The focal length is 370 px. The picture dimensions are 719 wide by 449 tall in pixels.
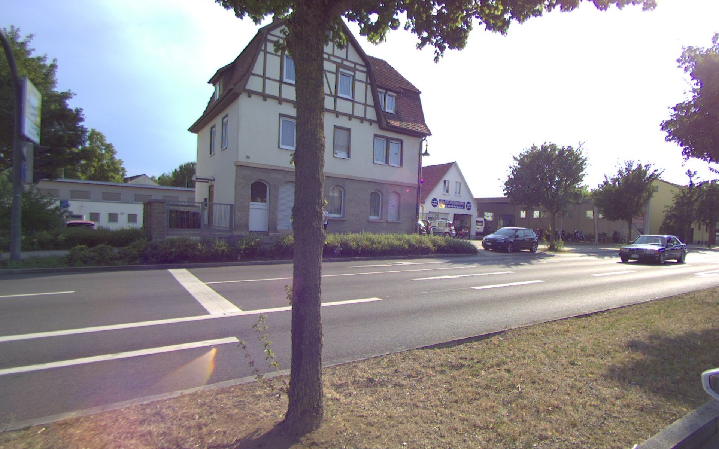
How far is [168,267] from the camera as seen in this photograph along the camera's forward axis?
1131cm

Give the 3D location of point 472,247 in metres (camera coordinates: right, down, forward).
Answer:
(6.20, 1.08, 20.84)

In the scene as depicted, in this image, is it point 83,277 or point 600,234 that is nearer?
point 83,277

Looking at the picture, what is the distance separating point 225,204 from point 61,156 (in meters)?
6.85

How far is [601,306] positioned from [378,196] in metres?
15.3

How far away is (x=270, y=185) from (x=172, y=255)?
604 centimetres

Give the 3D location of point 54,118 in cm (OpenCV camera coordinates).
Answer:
(-1213, -414, 1453)

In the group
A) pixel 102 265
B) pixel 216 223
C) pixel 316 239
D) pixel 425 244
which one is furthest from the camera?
pixel 425 244

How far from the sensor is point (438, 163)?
1584 inches

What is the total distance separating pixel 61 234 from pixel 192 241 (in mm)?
5170

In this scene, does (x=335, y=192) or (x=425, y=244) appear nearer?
(x=425, y=244)

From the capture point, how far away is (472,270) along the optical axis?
1248cm

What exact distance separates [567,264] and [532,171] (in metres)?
10.4

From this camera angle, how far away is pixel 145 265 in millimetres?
11508

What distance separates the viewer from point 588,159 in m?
25.5

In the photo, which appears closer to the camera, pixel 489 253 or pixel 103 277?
pixel 103 277

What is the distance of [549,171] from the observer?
77.7 feet

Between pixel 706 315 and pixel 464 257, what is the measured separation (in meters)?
10.7

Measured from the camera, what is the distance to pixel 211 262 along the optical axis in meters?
12.5

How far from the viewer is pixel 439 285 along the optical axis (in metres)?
9.20

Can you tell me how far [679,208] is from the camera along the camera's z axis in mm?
39762

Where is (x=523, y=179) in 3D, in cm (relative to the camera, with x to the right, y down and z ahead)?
(1063, -301, 2433)

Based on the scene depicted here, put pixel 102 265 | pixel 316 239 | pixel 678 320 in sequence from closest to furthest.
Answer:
pixel 316 239, pixel 678 320, pixel 102 265
